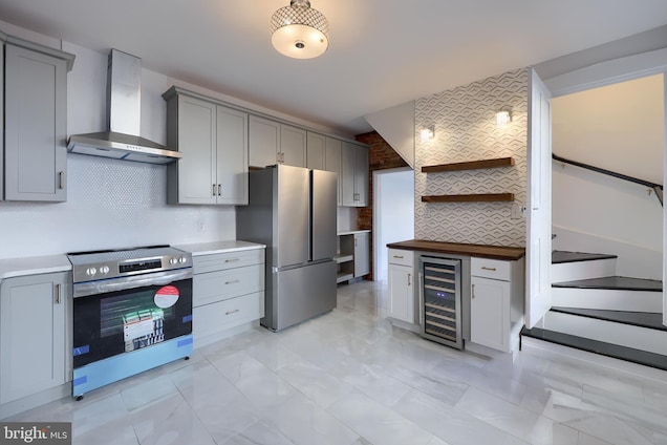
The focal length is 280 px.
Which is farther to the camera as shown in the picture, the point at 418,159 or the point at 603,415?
the point at 418,159

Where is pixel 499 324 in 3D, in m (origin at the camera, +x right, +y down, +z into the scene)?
(1.41, 0.87, 2.40)

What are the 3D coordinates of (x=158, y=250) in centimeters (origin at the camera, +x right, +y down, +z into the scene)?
(-165, 26, 268)

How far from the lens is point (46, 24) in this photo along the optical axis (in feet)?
7.21

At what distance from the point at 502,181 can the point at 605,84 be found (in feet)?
3.58

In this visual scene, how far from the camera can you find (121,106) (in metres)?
2.57

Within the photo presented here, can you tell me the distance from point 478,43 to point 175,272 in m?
3.24

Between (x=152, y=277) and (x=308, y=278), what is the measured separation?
1581mm

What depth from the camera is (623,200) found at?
3089 millimetres

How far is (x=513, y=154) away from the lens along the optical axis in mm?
2874

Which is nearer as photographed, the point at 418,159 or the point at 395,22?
the point at 395,22

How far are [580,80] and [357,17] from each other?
209cm

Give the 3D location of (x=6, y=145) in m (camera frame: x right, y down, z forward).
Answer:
(-2.23, -0.53, 1.94)

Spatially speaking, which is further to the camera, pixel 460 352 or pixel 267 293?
pixel 267 293

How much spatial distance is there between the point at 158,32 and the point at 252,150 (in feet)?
4.53

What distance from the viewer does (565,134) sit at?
11.7ft

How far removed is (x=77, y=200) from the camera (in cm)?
248

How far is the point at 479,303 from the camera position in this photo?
2518mm

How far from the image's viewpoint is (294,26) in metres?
1.66

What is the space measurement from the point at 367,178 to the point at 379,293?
2056 millimetres

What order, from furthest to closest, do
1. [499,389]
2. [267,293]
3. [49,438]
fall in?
1. [267,293]
2. [499,389]
3. [49,438]

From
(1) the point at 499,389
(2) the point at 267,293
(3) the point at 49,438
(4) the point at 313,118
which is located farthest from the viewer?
(4) the point at 313,118

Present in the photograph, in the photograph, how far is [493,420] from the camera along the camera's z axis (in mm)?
1751
